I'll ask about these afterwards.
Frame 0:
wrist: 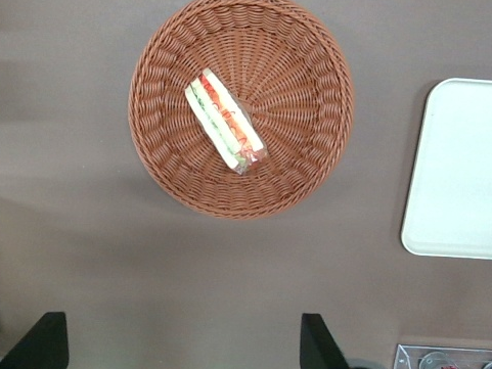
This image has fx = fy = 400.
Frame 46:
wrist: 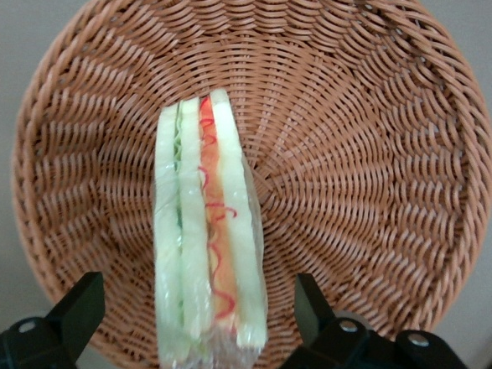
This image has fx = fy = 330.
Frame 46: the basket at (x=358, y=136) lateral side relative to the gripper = right
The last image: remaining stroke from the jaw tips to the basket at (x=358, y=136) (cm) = 7.5
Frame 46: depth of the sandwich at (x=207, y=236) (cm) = 15.4
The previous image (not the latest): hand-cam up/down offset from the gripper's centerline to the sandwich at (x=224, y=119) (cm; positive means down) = -8.5
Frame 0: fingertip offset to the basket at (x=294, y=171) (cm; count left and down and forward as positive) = [-12.6, -1.3, +40.9]
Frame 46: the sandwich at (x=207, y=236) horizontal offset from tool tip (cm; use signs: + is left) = -0.3
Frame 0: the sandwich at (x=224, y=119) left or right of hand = right
